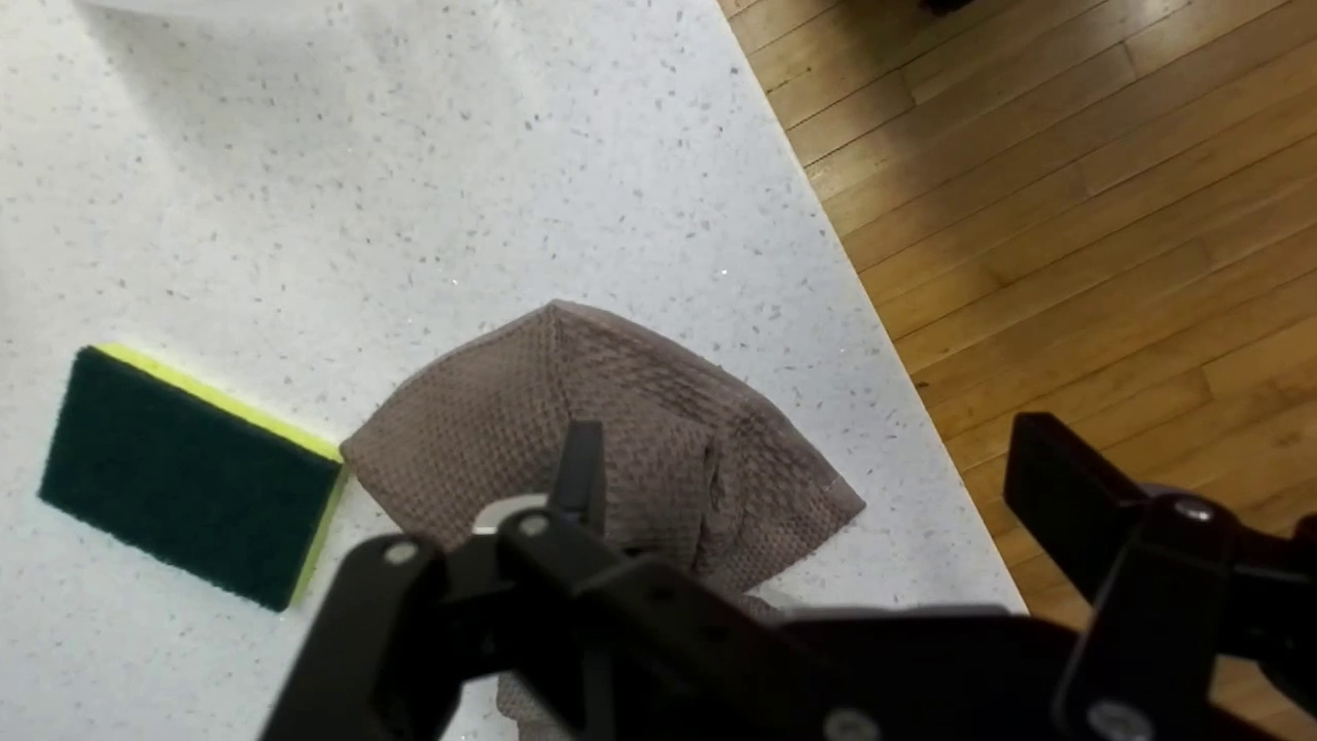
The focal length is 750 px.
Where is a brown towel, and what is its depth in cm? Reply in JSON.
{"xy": [728, 497], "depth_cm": 27.5}
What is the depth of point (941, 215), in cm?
111.9
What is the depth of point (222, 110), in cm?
28.1
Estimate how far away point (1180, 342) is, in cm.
112.7
